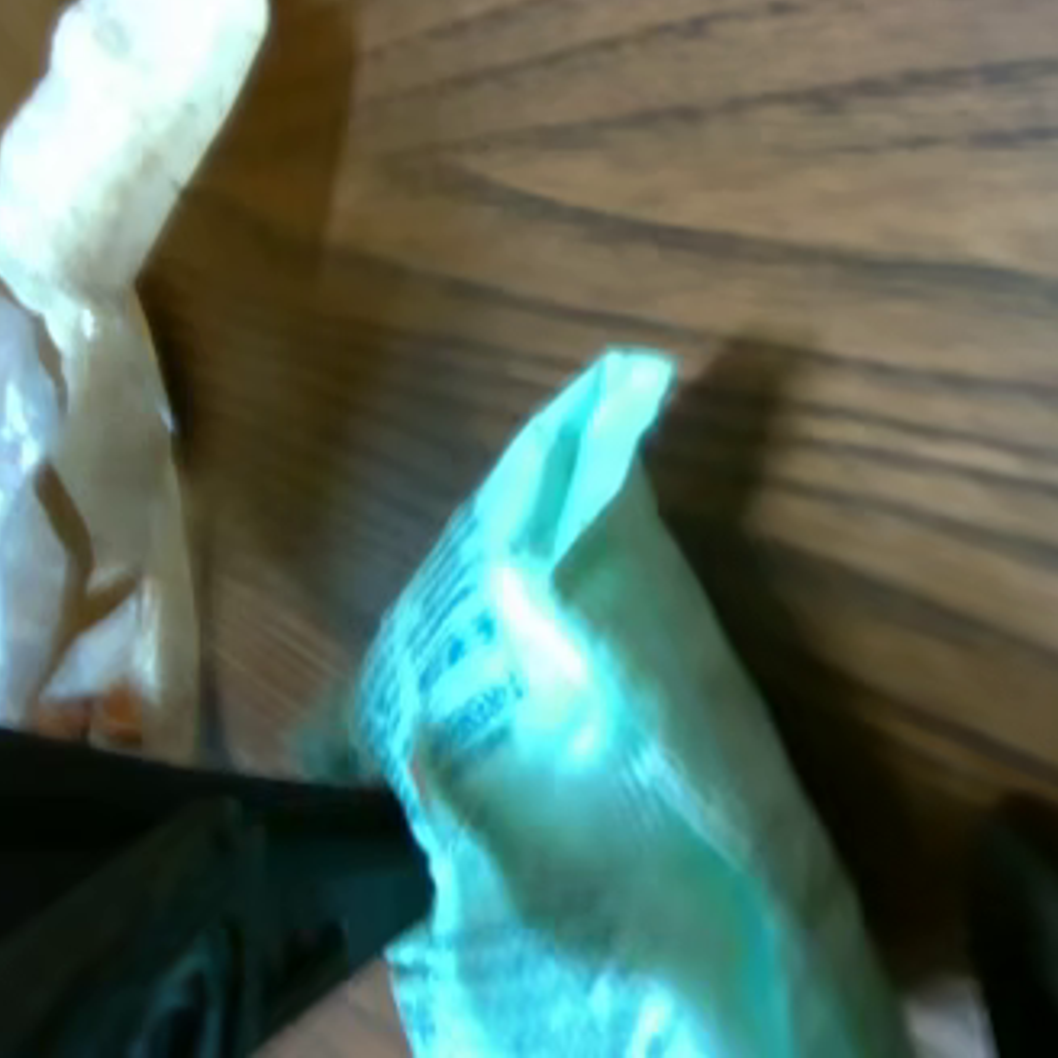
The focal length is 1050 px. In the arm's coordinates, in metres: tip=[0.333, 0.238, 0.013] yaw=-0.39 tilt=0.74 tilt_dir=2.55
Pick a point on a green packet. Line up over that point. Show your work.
Green packet: pixel (640, 930)
Going straight down, the gripper lands at: (663, 843)
Error right in the image ≈ -0.001 m
Error up in the image ≈ -0.009 m
Image right, in the arm's axes = (cos(yaw), sin(yaw)) = (cos(-0.39), sin(-0.39)) = (0.925, -0.380)
Image up, in the arm's axes = (-sin(yaw), cos(yaw)) = (0.380, 0.925)
Move = error right × image right + error up × image up = -0.001 × (0.925, -0.380) + (-0.009) × (0.380, 0.925) = (-0.004, -0.008) m
New position = tip + move = (0.333, 0.238) + (-0.004, -0.008) = (0.329, 0.230) m
Distance to move = √((-0.004)² + (-0.008)²) = 0.009 m
Lined up before the move (within 0.02 m)? 0.009 < 0.02, so yes
